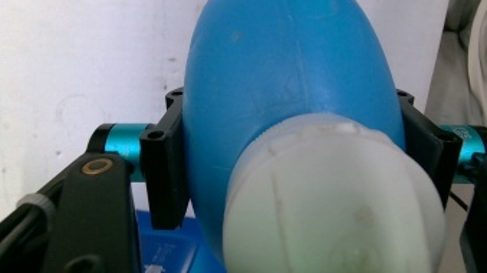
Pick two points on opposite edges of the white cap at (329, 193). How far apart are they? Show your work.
Physical span ≈ 3.9 cm
Endpoints: (229, 193), (436, 193)
Span in the image = 436 - 229 = 207 px
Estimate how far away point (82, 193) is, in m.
0.063
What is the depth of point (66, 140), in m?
0.354
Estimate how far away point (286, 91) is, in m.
0.079
